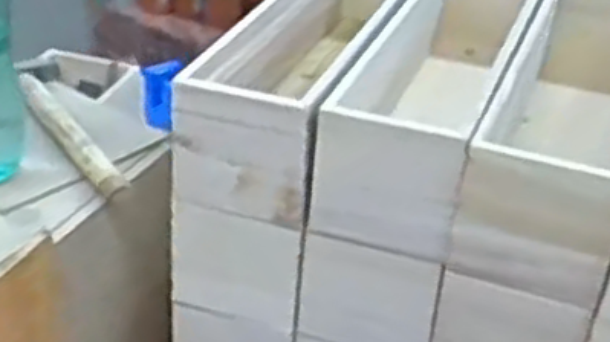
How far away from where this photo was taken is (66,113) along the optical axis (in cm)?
85.1

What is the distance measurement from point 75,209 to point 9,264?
0.276 feet

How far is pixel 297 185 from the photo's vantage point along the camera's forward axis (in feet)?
2.284

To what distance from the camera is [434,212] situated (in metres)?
0.660

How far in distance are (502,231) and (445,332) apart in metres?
0.098

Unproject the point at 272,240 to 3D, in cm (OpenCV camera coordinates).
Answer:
(-2.3, 5.0, 72.5)

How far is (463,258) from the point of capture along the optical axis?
2.193 ft

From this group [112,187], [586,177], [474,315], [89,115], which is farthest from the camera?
[89,115]

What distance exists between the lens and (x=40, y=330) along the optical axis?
2.396ft

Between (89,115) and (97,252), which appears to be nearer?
(97,252)

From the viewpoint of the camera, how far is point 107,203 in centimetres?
76.5

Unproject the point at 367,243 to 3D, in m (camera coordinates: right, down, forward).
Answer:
(0.043, 0.050, 0.697)

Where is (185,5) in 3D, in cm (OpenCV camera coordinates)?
(-24.2, -33.4, 204.9)

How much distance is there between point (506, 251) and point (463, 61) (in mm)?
364

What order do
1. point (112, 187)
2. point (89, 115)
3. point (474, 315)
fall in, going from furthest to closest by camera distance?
point (89, 115), point (112, 187), point (474, 315)

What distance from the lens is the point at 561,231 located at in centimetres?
62.8

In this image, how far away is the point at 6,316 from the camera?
26.52 inches

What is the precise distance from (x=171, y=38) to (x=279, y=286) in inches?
54.82

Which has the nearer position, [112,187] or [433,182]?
[433,182]

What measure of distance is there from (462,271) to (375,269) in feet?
0.209

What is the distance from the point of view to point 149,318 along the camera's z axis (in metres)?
0.886

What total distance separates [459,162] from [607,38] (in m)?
0.336
